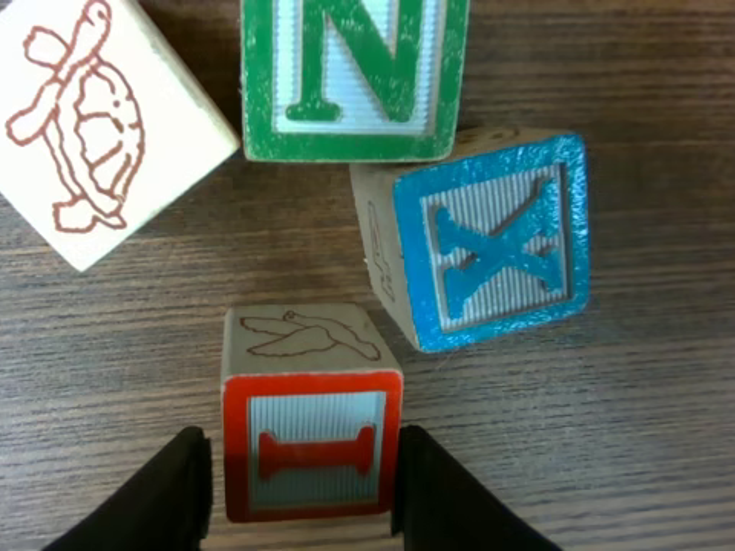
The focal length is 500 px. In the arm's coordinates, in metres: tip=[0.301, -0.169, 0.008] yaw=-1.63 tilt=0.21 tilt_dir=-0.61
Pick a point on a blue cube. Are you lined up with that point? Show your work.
Blue cube: pixel (475, 219)
Spot straight below the gripper: (303, 452)
Error right in the picture ≈ 0.024 m
Error up in the picture ≈ 0.047 m
Picture right, in the arm's axes = (cos(yaw), sin(yaw)) = (cos(-1.63), sin(-1.63)) = (-0.059, -0.998)
Picture up, in the arm's axes = (-sin(yaw), cos(yaw)) = (0.998, -0.059)
Move = error right × picture right + error up × picture up = 0.024 × (-0.059, -0.998) + 0.047 × (0.998, -0.059) = (0.045, -0.027) m
New position = tip + move = (0.301, -0.169) + (0.045, -0.027) = (0.346, -0.196) m
Distance to move = √(0.045² + (-0.027)²) = 0.052 m
Lined up (within 0.02 m)? 0.052 ≥ 0.02, so no
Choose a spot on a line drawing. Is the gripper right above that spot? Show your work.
Line drawing: pixel (83, 115)
Spot straight below the gripper: (303, 452)
Error right in the picture ≈ -0.031 m
Error up in the picture ≈ 0.060 m
Picture right, in the arm's axes = (cos(yaw), sin(yaw)) = (cos(-1.63), sin(-1.63)) = (-0.059, -0.998)
Picture up, in the arm's axes = (-sin(yaw), cos(yaw)) = (0.998, -0.059)
Move = error right × picture right + error up × picture up = -0.031 × (-0.059, -0.998) + 0.060 × (0.998, -0.059) = (0.062, 0.027) m
New position = tip + move = (0.301, -0.169) + (0.062, 0.027) = (0.363, -0.142) m
Distance to move = √(0.062² + 0.027²) = 0.068 m
Lined up (within 0.02 m)? 0.068 ≥ 0.02, so no
